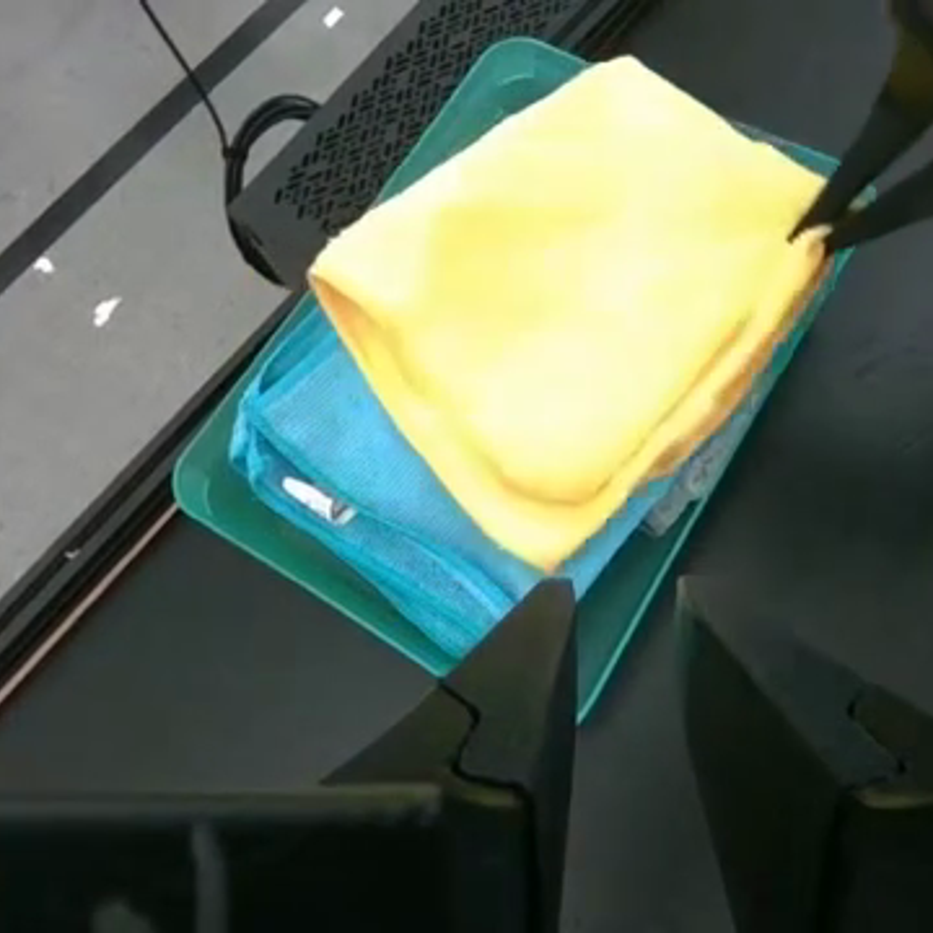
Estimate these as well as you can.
If you pull the teal tray seen at 211,483 toward the centre of the photo, on which side of it are you, left or right?
1) left 2) right
2)
Would the part of the teal tray seen at 211,483 be in the half of this photo touching the neighbouring image if the neighbour went on the left?
1) yes 2) no
1)
